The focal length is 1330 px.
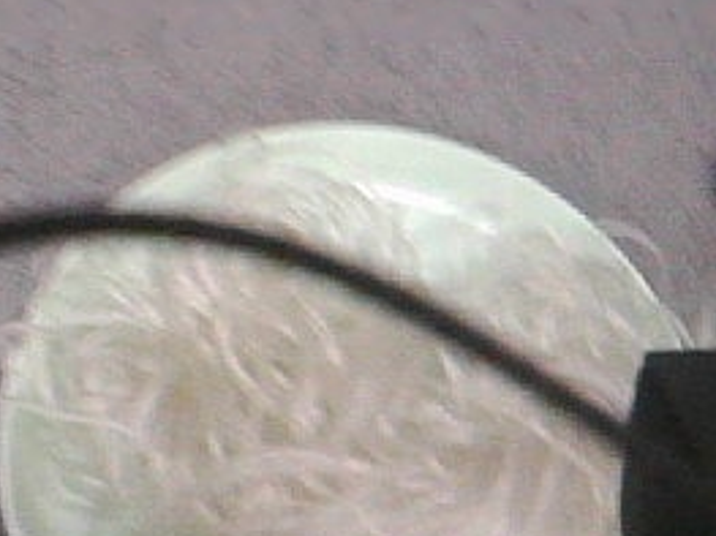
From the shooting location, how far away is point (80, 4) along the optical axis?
0.43 m

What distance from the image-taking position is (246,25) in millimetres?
436

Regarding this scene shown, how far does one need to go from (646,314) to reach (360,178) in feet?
0.30

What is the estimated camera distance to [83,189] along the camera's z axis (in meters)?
0.40

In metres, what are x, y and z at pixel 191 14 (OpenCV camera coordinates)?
(-0.055, -0.084, 0.434)

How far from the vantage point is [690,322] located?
0.41 meters

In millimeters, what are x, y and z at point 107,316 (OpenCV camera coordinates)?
(-70, 14, 371)

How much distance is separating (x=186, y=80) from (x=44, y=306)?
0.326 feet

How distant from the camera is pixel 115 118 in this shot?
41.1 centimetres

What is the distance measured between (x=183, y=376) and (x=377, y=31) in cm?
14.3

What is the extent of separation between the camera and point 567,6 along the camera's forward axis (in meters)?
0.46

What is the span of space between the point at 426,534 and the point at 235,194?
126 mm

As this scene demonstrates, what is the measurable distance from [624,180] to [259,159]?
0.390 feet

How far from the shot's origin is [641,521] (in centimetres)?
10.4

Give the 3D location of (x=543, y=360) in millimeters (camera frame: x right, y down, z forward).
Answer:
(53, 26, 391)

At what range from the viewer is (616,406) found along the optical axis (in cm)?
38.2

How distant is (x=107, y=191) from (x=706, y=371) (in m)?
0.31

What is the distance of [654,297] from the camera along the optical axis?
409 millimetres
